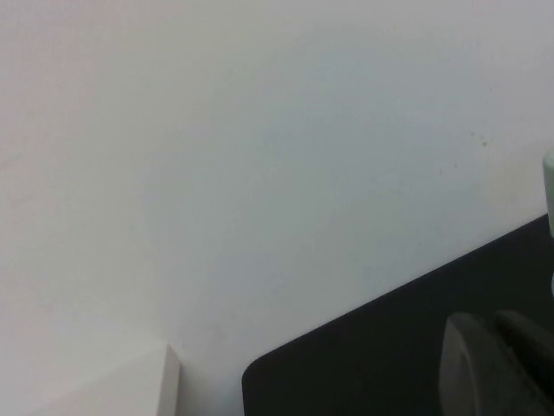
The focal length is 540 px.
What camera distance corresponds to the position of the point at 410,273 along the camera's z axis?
75.6 cm

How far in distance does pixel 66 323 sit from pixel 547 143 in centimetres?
66.8

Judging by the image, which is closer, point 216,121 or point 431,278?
point 216,121

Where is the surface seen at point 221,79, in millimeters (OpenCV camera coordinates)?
(-64, -147, 622)

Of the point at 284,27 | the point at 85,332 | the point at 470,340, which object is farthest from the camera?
the point at 85,332

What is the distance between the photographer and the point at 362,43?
2.080 ft

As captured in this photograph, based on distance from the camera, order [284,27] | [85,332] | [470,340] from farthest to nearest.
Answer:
1. [85,332]
2. [284,27]
3. [470,340]

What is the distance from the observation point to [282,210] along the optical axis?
690 mm

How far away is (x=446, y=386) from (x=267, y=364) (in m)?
0.68

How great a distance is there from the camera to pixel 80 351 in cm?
71.5

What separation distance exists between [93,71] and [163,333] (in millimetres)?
348

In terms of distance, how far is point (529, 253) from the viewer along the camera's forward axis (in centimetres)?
72.3

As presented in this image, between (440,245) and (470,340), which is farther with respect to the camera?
(440,245)

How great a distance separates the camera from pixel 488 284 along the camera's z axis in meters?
0.70

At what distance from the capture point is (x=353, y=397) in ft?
2.06

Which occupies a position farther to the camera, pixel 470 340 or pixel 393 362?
pixel 393 362

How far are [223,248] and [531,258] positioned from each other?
0.40 metres

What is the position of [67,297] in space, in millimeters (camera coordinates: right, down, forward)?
(-263, 113, 682)

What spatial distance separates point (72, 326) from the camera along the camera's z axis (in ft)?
2.29

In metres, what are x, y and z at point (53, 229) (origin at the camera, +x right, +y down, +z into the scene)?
(-0.266, 0.025, 0.648)

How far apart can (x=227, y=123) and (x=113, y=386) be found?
1.245 ft

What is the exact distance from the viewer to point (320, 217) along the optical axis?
2.305 ft

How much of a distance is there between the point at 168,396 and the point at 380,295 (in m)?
0.32
